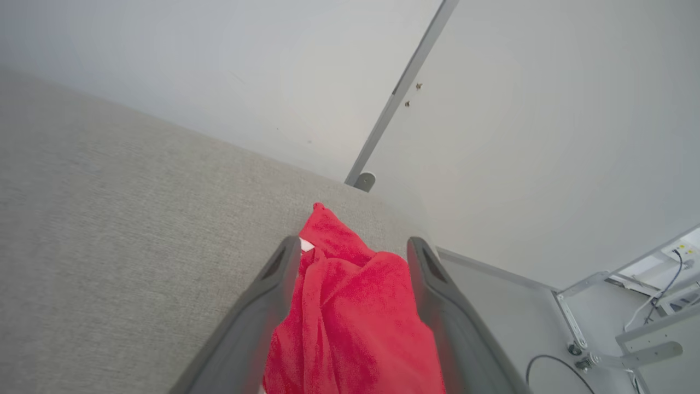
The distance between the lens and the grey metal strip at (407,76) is 47.7 centimetres.
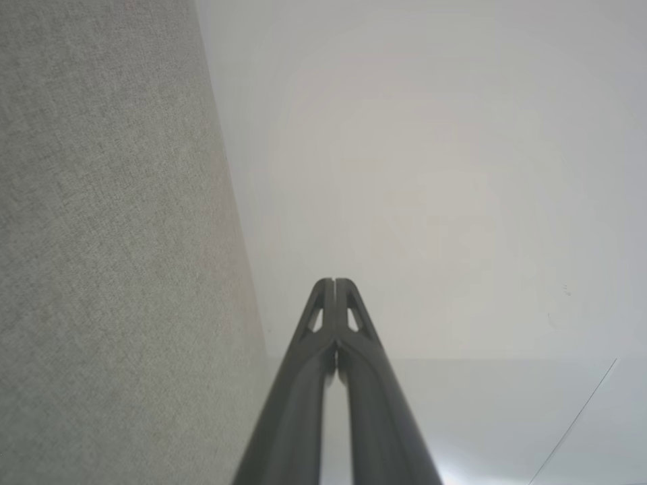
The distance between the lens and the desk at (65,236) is 16.5 centimetres.
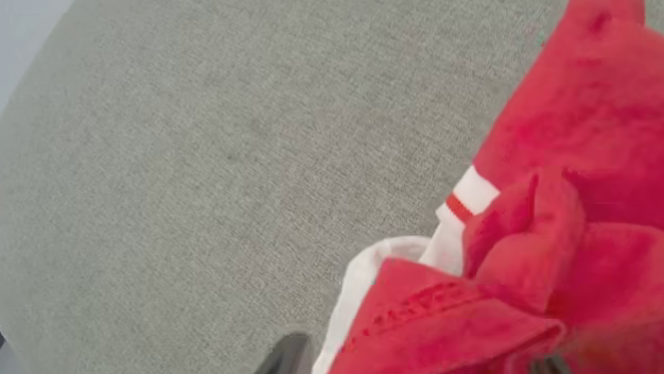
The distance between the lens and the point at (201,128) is 28.0 centimetres.
